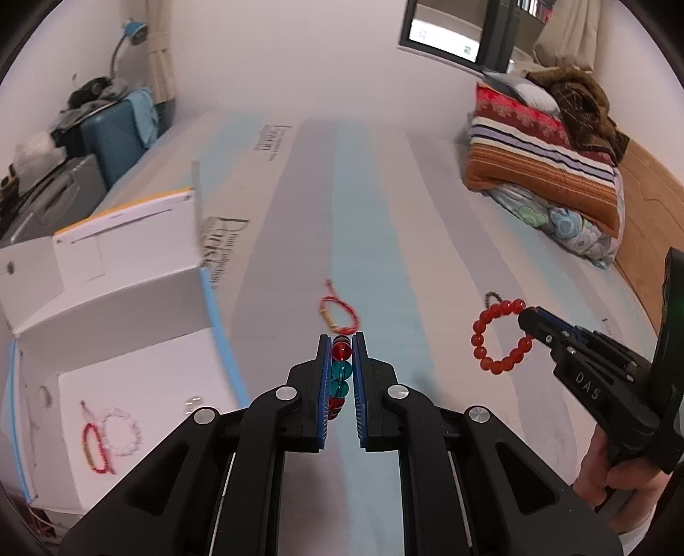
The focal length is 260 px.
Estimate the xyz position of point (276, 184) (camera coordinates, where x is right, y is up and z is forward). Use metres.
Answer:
(-0.168, 0.253, 0.647)

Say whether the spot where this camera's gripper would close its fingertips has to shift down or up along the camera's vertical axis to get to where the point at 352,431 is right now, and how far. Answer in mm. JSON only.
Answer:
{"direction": "down", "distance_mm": 151}

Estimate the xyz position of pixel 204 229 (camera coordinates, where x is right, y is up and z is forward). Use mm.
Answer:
(-286, 107, 495)

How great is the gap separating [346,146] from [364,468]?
92.1 cm

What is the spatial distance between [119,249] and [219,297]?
0.818 ft

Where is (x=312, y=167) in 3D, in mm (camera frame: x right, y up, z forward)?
(-83, 337, 731)

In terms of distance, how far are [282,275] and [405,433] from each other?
39.8 centimetres

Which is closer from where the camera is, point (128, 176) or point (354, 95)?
point (128, 176)

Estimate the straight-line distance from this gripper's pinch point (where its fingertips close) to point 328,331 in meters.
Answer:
0.251

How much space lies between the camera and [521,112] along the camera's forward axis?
2.111 feet

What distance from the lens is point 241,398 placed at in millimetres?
190

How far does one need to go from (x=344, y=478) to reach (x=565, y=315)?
624mm

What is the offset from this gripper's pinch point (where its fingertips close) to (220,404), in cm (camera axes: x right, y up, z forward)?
(-14.9, -12.0, 14.8)

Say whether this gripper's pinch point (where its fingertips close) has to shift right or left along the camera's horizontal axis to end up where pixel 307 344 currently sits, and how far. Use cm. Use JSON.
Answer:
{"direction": "left", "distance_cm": 4.6}

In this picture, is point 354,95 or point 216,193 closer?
point 216,193

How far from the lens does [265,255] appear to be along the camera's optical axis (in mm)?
467

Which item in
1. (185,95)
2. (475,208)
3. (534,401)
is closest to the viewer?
(534,401)

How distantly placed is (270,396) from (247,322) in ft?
1.034

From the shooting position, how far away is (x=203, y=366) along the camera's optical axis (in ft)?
1.002

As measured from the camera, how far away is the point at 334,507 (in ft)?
0.721

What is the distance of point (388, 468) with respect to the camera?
25.9 cm

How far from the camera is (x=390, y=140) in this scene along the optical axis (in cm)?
93.4

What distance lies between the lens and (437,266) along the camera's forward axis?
52.2 cm

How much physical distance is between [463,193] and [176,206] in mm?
840

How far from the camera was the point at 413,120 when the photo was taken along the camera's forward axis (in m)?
0.998

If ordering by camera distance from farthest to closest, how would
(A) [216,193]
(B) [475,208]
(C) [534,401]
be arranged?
(B) [475,208]
(A) [216,193]
(C) [534,401]
